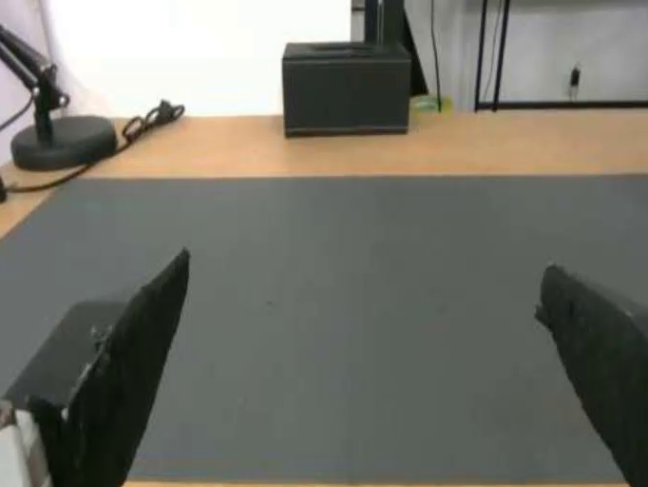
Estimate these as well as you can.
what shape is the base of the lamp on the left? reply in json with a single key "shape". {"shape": "round"}
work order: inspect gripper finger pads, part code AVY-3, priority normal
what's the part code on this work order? the part code is AVY-3.
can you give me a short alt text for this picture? a gripper's two dark fingers reach over an empty grey work surface, with a desk lamp and a dark box at the back.
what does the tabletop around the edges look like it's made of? it looks like light-coloured wood or a wood-effect laminate.
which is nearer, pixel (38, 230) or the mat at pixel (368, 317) the mat at pixel (368, 317)
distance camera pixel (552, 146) 713 mm
